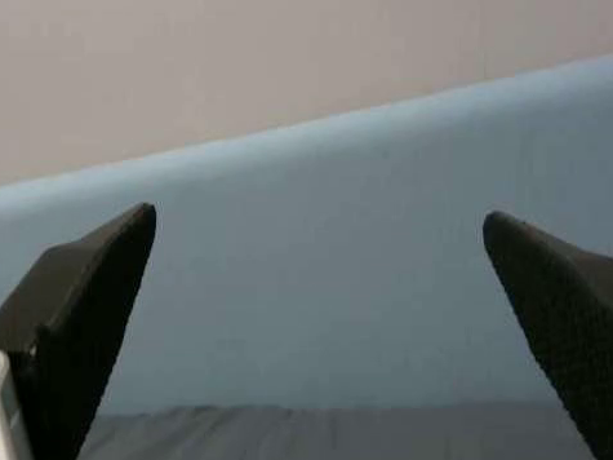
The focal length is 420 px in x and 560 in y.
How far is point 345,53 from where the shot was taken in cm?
77.8

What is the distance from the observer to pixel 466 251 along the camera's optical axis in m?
0.672

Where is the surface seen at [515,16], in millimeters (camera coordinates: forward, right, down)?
(727, 354, -272)

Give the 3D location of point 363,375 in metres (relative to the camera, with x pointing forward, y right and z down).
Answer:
(0.727, 0.096, 0.187)

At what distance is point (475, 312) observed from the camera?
2.239 ft

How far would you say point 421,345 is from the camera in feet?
2.309

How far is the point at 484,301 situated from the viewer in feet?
2.224

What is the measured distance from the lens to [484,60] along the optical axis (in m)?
0.745

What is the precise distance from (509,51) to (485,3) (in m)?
0.073

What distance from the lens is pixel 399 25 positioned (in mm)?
757

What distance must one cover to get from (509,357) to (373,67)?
1.424 feet

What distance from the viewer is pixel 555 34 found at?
2.366 feet

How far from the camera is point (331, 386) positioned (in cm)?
73.9

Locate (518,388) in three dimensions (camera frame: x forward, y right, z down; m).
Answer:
(0.690, 0.338, 0.190)
